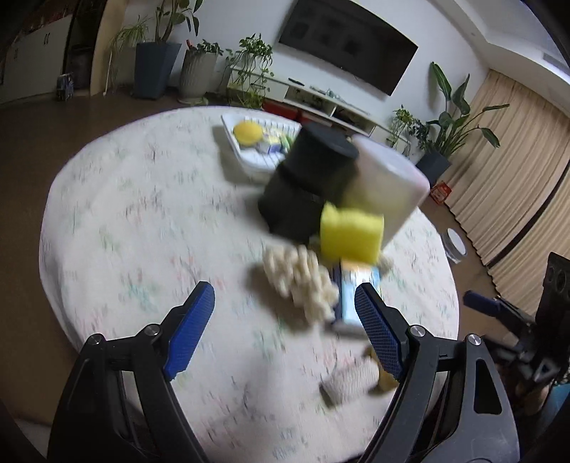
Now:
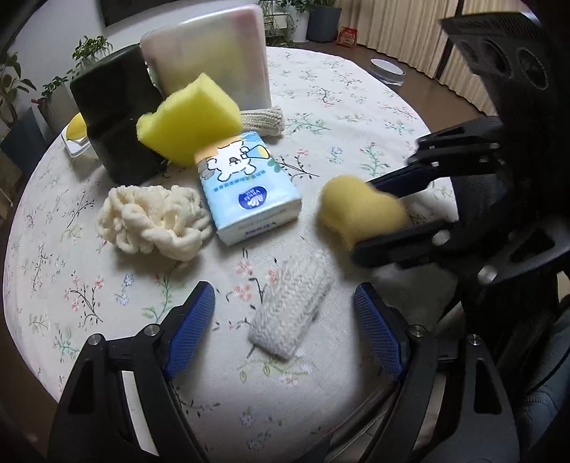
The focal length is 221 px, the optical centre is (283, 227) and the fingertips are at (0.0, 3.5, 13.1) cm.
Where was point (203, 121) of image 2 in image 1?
[365, 247]
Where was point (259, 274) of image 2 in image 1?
[339, 356]
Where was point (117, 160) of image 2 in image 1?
[286, 210]
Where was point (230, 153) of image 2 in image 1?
[363, 276]
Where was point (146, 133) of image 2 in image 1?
[329, 222]
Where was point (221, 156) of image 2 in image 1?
[358, 274]
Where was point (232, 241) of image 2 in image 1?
[337, 329]
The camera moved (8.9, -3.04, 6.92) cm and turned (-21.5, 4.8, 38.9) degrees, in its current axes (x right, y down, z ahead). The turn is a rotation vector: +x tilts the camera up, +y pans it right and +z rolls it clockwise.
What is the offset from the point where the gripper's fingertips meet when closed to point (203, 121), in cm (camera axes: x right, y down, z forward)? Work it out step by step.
Match in image 1: (365, 247)
Lens distortion: too large to triangulate
Depth: about 13.4 cm
Right of the camera: about -5.6 cm
Down from the camera: about -7.4 cm
From the fingertips = (right, down, depth) - fingertips = (-5.6, -7.4, 13.4) - (0.0, 3.5, 13.1) = (-5.6, -10.9, 0.3) cm
If I closed now, would that point be between the fingertips? no
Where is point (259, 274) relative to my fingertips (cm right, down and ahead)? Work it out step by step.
Match in image 1: (339, 356)
Lens distortion: too large to triangulate
Depth: about 12.8 cm
Right of the camera = (x - centre x) * depth / focal length = (259 - 283) * 12.8 / 221 = -1.4 cm
Down from the camera = (y - centre y) * depth / focal length = (274 - 227) * 12.8 / 221 = 2.7 cm
From the fingertips = (right, down, depth) - fingertips = (-1.4, 2.7, 12.8) - (0.0, 3.5, 13.1) = (-1.4, -0.8, -0.3) cm
If I closed now, would that point be between the fingertips? yes
